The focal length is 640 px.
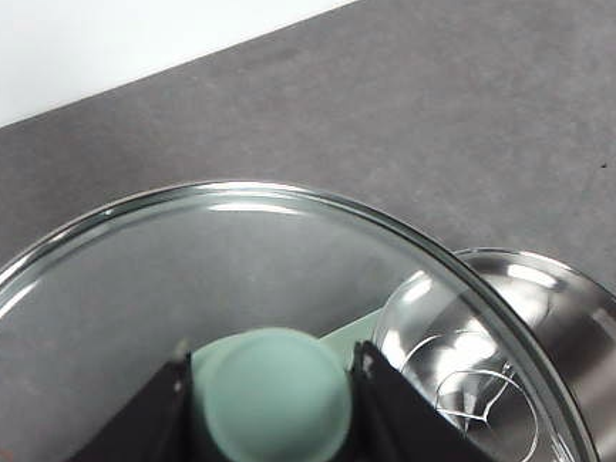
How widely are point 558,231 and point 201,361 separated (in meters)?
0.501

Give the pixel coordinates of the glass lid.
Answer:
(164, 313)

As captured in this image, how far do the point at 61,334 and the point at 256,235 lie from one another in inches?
2.35

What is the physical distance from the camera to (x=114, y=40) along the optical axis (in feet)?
1.789

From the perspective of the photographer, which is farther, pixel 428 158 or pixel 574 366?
pixel 428 158

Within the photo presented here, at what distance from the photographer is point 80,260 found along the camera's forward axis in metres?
0.168

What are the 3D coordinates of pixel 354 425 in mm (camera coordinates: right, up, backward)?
(8, -33, -109)

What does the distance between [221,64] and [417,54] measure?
0.649ft

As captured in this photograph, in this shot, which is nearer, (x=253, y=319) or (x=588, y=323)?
(x=253, y=319)

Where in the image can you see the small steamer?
[605,371]

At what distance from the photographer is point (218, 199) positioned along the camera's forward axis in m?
0.184

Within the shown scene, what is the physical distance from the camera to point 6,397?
0.149 m

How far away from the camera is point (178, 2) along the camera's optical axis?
553 mm

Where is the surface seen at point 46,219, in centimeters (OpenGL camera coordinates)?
(-21.0, 0.9, -50.9)

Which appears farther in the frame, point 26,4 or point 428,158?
point 428,158

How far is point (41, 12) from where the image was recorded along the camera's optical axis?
19.02 inches

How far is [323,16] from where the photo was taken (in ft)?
2.194

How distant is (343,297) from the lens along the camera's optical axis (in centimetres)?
19.2

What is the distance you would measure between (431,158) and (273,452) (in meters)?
0.506
